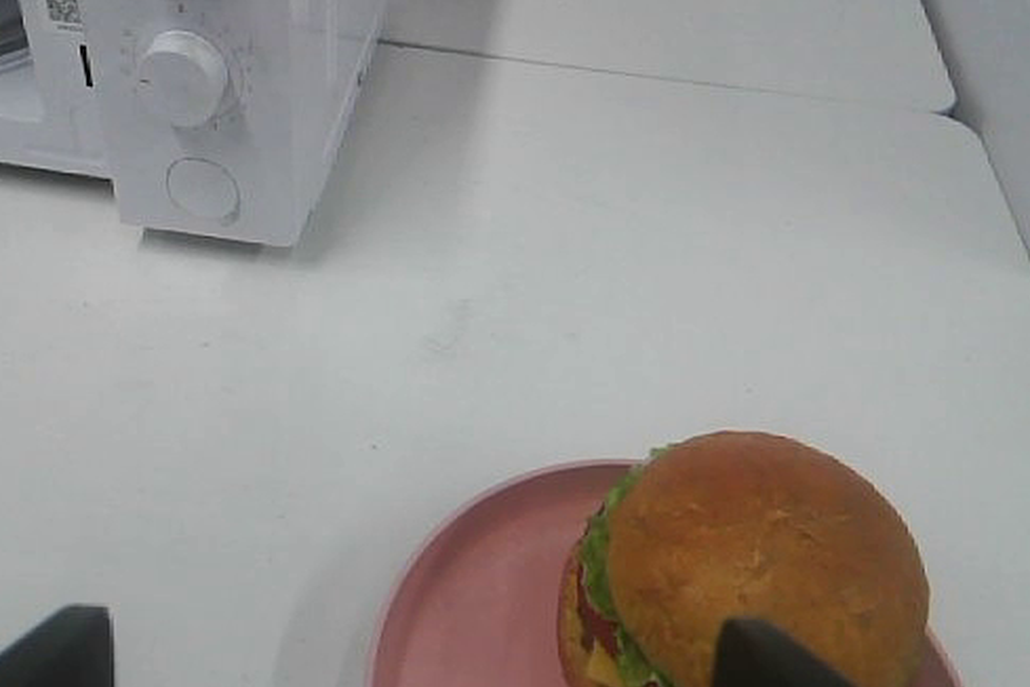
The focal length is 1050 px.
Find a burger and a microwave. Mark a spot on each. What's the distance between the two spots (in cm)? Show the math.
Burger: pixel (740, 599), depth: about 28.9 cm
Microwave: pixel (201, 72), depth: about 44.6 cm
Offset across the image: about 26.5 cm
Depth offset = 44.6 - 28.9 = 15.7 cm
Straight-line distance = sqrt(offset across the image^2 + depth offset^2) = sqrt(26.5^2 + 15.7^2) = 30.8 cm
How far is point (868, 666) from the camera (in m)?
0.285
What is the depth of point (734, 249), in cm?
56.5
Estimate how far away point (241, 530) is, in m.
0.426
